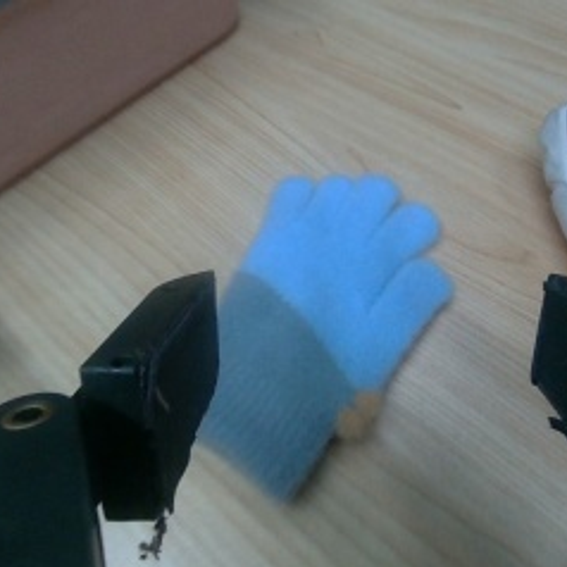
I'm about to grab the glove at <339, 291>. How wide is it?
Best guess: 69 mm.

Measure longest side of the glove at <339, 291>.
That's around 127 mm.

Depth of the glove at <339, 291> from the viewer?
Around 195 mm.

